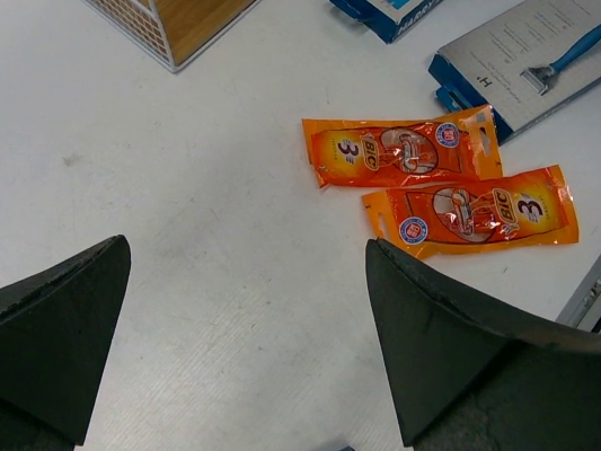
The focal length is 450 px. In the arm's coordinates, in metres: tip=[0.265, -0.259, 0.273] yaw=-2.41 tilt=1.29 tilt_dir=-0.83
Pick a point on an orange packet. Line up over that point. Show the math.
Orange packet: pixel (526, 209)
Spot straight below the gripper: (266, 331)
Error right in the picture ≈ 0.233 m
Error up in the picture ≈ 0.104 m
Picture right, in the arm's axes = (cos(yaw), sin(yaw)) = (cos(-2.41), sin(-2.41)) = (-0.744, -0.668)
Picture up, in the arm's axes = (-sin(yaw), cos(yaw)) = (0.668, -0.744)
Move = error right · picture right + error up · picture up = 0.233 · (-0.744, -0.668) + 0.104 · (0.668, -0.744) = (-0.104, -0.233) m
New position = tip + move = (0.265, -0.259) + (-0.104, -0.233) = (0.161, -0.492) m
Distance to move = √((-0.104)² + (-0.233)²) = 0.255 m
Lined up already (within 0.02 m)? 0.255 ≥ 0.02, so no
